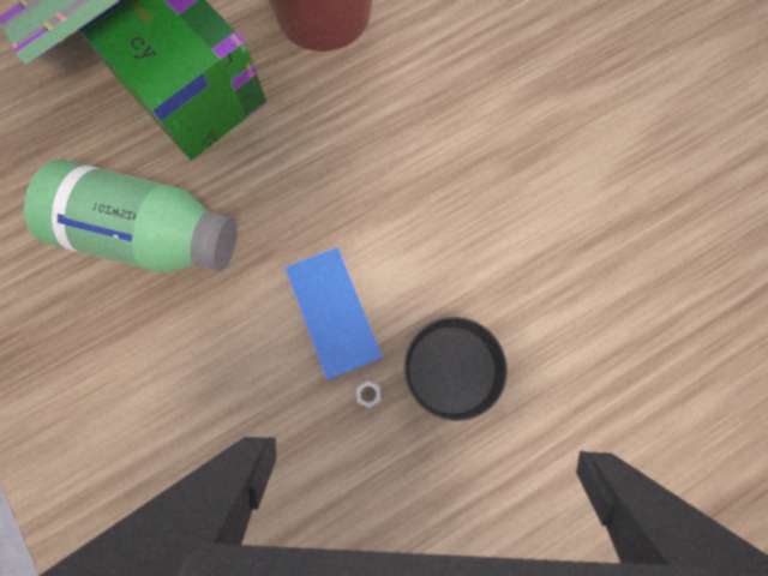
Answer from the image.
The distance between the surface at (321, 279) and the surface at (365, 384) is 0.06 m.
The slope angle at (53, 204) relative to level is 17°.
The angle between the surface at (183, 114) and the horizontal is 90°.
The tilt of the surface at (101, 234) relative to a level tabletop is 39°.
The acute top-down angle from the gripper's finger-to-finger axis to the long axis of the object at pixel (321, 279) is 66°.
